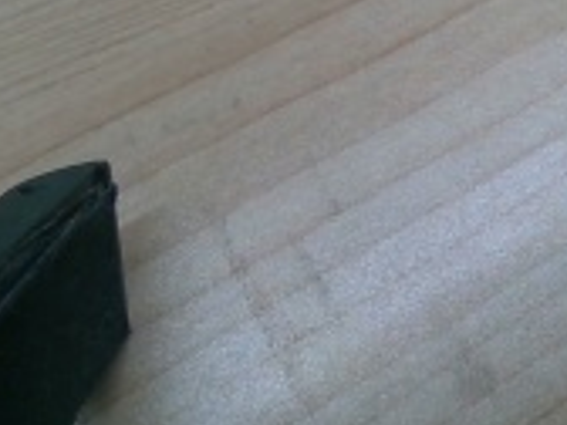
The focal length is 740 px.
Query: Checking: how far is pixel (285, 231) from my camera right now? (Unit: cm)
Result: It's 10.9cm away.
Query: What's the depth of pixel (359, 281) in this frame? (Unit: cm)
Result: Close to 10.5cm.
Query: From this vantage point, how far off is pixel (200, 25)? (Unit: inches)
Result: Its depth is about 4.8in.
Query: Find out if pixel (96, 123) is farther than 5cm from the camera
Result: Yes
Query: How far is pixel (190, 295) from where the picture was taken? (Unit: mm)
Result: About 106mm.
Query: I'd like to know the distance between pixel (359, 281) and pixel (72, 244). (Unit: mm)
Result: Close to 43mm.
